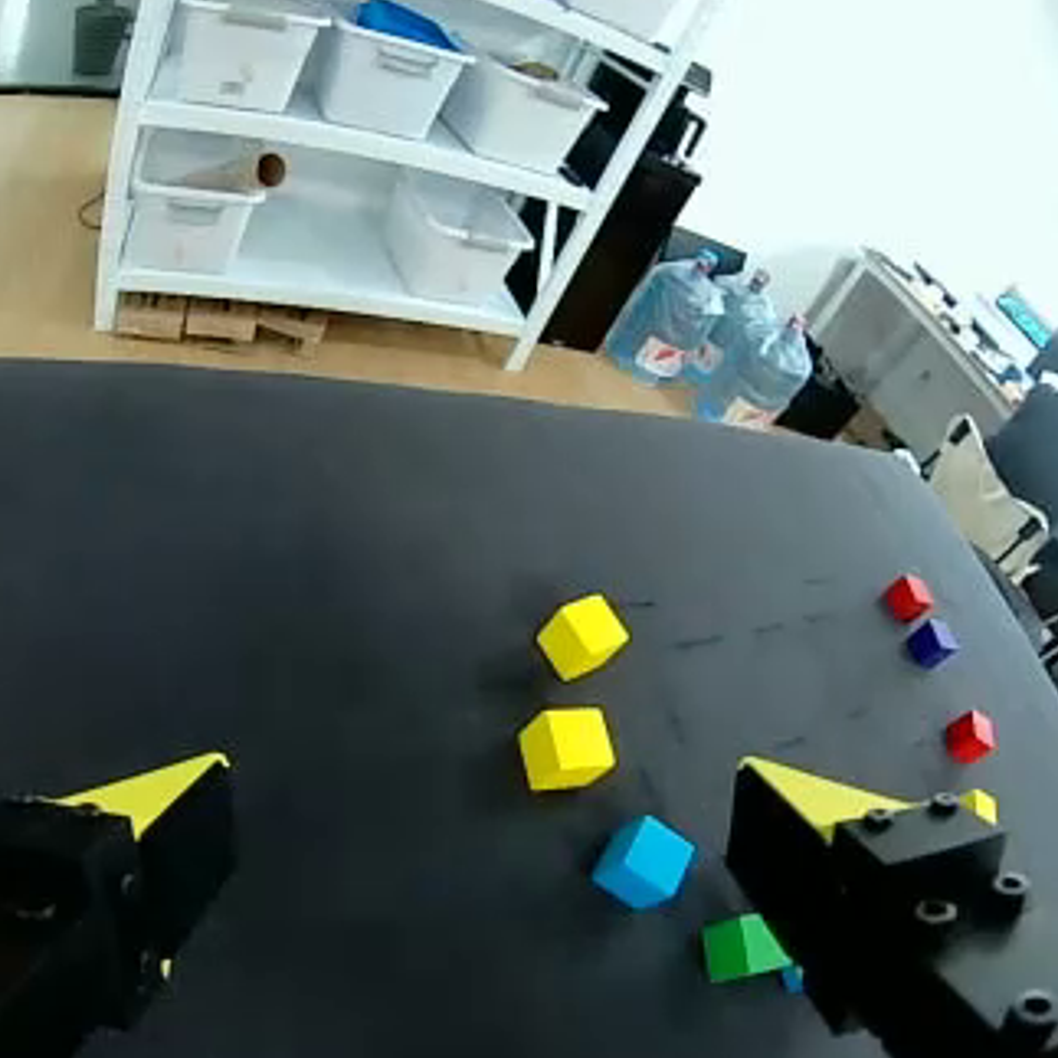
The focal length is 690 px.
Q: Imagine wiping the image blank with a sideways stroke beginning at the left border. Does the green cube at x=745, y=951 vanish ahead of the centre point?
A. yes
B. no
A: B.
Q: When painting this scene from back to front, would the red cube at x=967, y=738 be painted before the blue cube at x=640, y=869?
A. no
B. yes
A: B.
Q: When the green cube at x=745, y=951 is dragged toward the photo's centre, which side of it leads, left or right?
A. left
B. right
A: A.
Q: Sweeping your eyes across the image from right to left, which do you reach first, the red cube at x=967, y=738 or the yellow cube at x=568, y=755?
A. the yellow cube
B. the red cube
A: B.
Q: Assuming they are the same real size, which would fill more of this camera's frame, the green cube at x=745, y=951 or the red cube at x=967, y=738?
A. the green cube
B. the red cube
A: A.
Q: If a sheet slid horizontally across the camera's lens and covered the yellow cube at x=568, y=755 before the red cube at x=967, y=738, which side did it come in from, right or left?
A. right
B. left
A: B.
